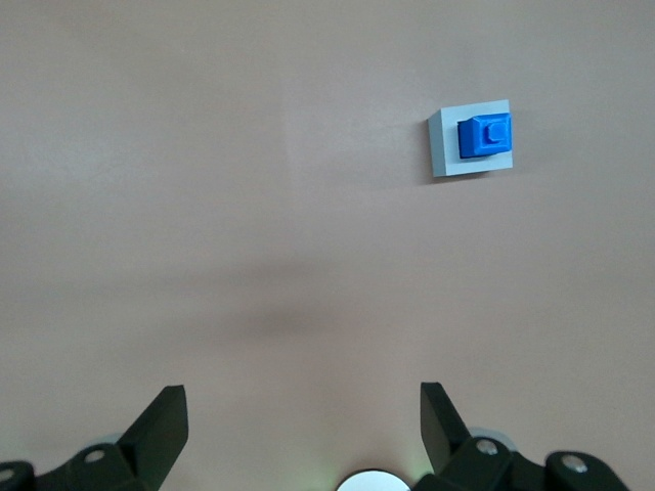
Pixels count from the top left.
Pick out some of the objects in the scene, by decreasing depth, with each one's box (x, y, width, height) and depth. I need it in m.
light blue block: [428, 100, 85, 77], 0.537 m
blue toy brick: [457, 113, 55, 46], 0.472 m

